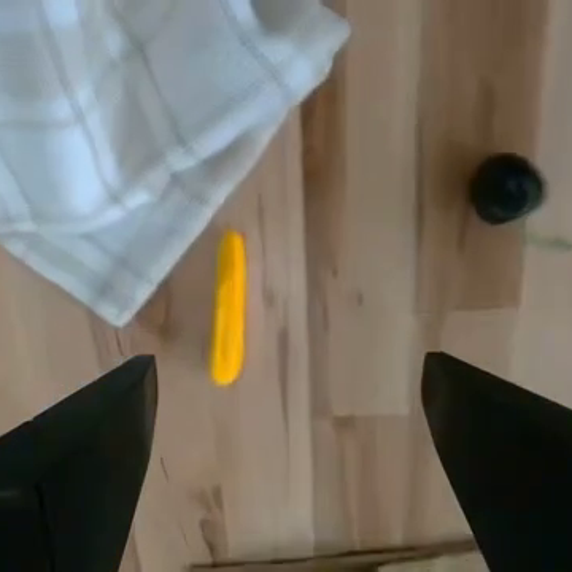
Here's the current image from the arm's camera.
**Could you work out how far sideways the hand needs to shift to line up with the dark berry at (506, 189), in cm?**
right 8.1 cm

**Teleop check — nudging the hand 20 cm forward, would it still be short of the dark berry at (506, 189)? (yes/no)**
no

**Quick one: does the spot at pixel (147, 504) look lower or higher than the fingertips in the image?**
lower

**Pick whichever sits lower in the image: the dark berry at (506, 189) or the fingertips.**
the fingertips

